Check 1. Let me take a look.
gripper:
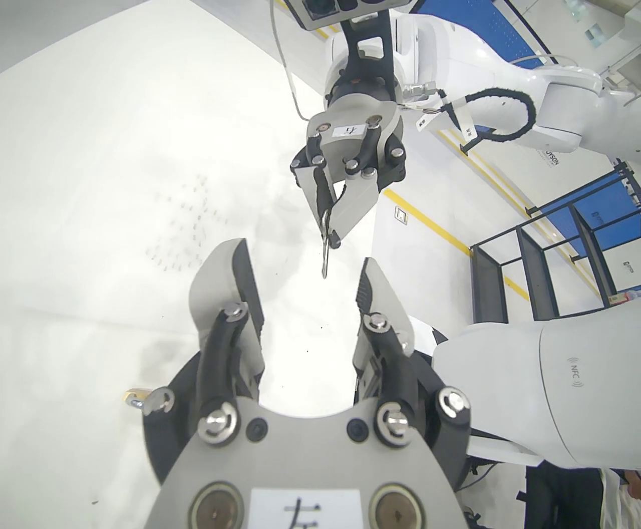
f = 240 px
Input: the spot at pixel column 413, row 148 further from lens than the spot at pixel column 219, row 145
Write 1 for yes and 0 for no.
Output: 1
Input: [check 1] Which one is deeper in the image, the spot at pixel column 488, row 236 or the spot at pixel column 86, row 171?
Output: The spot at pixel column 488, row 236
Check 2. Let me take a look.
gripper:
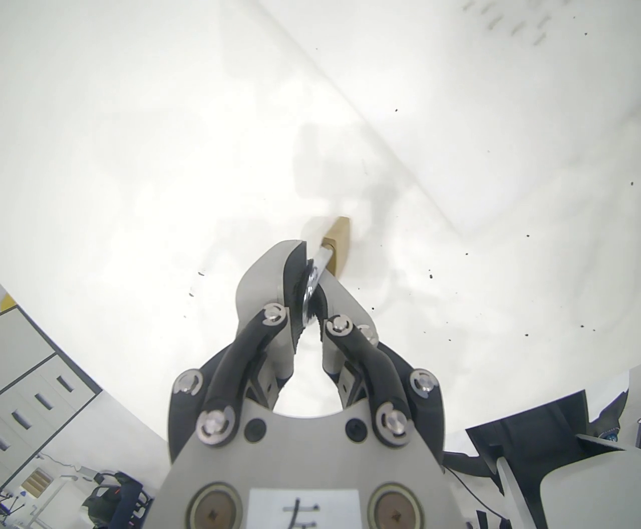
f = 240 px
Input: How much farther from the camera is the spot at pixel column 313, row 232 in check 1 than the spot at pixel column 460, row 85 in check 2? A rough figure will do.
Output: 1 foot
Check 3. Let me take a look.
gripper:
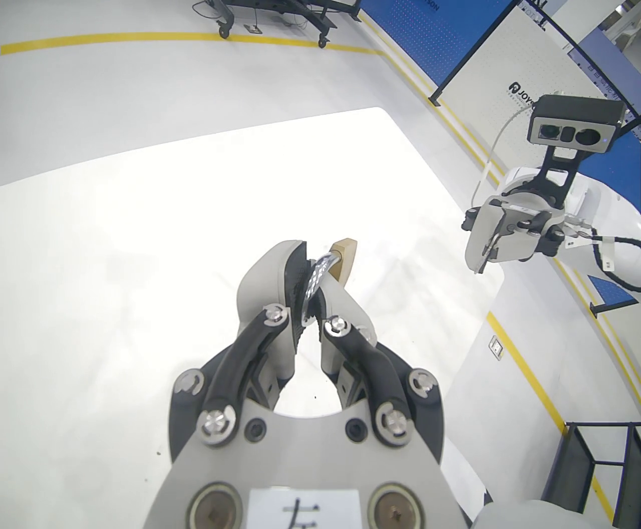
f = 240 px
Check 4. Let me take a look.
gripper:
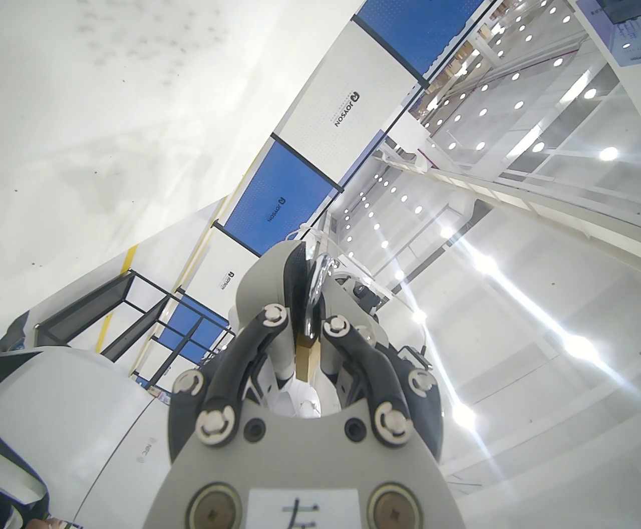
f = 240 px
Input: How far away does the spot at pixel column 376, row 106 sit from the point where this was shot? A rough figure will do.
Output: Approximately 9 feet
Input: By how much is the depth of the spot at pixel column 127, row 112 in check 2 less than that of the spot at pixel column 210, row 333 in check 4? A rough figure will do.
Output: 16 feet
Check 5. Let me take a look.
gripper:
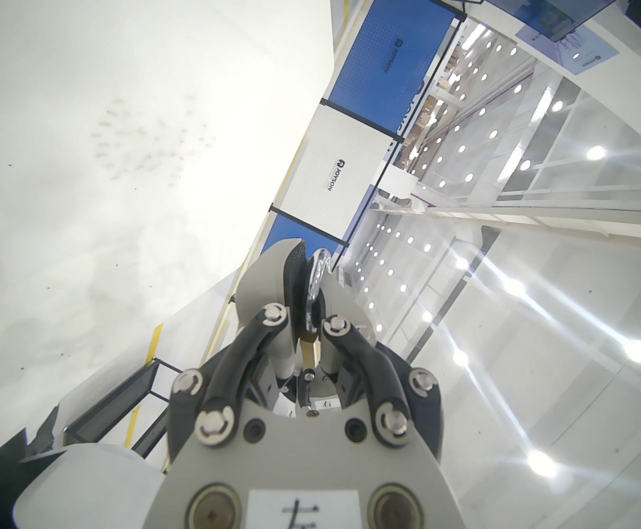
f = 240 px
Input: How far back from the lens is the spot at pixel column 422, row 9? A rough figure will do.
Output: Approximately 8 feet
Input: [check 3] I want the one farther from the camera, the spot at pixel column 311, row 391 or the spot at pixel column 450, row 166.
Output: The spot at pixel column 450, row 166
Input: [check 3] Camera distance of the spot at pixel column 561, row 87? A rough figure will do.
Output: Approximately 6 feet
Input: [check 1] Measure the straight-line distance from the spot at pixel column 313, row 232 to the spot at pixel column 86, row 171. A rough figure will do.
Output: Approximately 1 foot
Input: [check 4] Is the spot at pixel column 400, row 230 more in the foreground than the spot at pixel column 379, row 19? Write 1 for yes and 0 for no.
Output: 0
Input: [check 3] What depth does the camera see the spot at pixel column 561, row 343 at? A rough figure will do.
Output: Approximately 7 feet
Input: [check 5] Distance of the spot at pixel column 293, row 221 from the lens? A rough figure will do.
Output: Approximately 11 feet
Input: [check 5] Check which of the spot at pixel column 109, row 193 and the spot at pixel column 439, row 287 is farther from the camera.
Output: The spot at pixel column 439, row 287
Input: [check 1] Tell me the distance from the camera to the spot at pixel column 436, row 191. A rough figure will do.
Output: Approximately 8 feet
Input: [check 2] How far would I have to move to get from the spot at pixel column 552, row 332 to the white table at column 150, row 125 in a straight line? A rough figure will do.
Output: Approximately 1 foot
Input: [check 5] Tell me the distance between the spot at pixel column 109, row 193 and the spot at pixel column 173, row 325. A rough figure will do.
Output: Approximately 8 feet
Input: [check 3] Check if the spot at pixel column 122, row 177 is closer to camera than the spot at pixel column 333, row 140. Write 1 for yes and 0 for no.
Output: 1
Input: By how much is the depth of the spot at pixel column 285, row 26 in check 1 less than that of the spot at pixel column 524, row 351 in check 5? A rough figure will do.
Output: 14 feet
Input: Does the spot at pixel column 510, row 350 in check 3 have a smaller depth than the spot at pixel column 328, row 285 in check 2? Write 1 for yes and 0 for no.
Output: 0
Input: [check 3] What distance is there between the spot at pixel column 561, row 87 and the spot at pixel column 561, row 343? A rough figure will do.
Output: Approximately 8 feet
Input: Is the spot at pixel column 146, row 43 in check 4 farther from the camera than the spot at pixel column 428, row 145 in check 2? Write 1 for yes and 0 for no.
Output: 1
